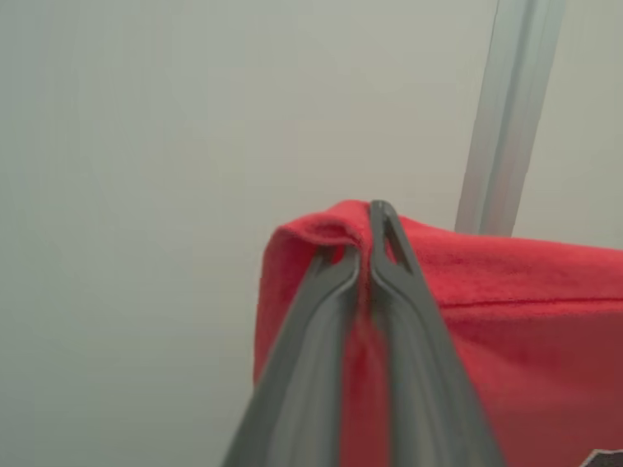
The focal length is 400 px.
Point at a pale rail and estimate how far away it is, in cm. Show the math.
Position in the image: (511, 73)
Endpoints: (485, 65), (548, 77)
Apparent span = √((548 - 485)² + (77 - 65)²) = 64 px
True span ≈ 6.0 cm
Depth = focal length × true span / apparent span = 400 × 6.0 / 64 = 37.5 cm
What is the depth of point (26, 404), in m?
0.366
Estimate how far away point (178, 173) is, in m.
0.326
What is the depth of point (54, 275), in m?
0.339
